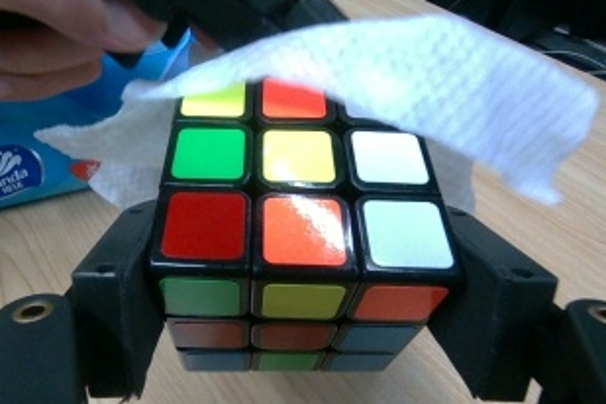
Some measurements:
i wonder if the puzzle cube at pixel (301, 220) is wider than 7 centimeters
No.

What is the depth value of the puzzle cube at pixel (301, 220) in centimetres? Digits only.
7.0

